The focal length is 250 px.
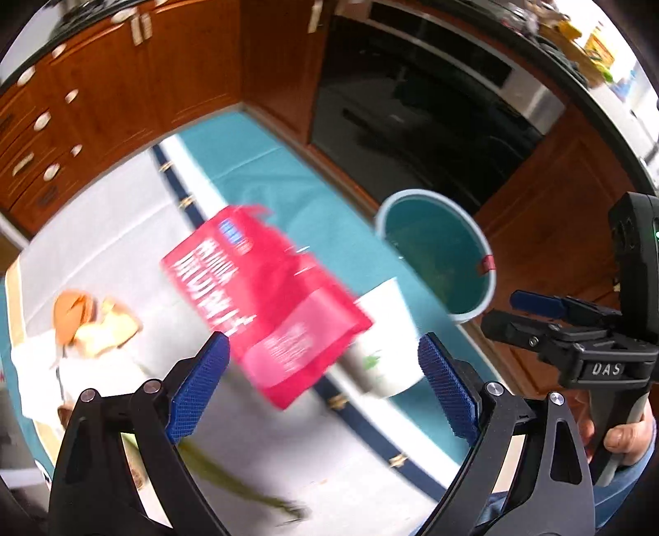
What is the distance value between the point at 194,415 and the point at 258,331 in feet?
0.431

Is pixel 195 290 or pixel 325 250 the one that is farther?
pixel 325 250

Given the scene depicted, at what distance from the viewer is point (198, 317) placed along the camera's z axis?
0.213m

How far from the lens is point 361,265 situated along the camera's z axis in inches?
10.36

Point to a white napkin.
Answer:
[37, 371]

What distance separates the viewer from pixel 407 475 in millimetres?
174

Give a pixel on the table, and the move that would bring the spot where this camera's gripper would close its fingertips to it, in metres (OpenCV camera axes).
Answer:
(123,230), offset (-0.240, -0.080, 0.104)

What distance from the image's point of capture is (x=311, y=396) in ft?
0.660

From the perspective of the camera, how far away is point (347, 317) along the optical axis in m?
0.162

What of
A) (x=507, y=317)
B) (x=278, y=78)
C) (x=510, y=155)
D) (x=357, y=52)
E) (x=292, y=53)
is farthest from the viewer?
(x=278, y=78)

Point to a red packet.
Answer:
(263, 300)

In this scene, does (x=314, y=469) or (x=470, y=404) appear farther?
(x=314, y=469)

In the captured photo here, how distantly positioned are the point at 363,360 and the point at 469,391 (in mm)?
112

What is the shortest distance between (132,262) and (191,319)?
10.4 cm

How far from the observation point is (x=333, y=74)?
575 millimetres

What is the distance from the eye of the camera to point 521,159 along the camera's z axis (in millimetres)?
352

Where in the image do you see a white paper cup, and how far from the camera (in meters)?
[382, 342], 0.171 meters

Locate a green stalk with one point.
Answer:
[231,483]

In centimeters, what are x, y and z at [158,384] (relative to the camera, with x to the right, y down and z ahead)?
(-5.5, 3.9, 6.6)

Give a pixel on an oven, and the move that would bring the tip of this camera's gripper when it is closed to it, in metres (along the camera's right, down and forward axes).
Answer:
(412, 115), offset (0.213, -0.397, 0.368)

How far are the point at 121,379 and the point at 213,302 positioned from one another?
0.431 ft

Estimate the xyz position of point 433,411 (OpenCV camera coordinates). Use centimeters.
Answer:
(11.0, 14.3, 20.7)

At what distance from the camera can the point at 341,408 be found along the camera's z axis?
20.0 cm
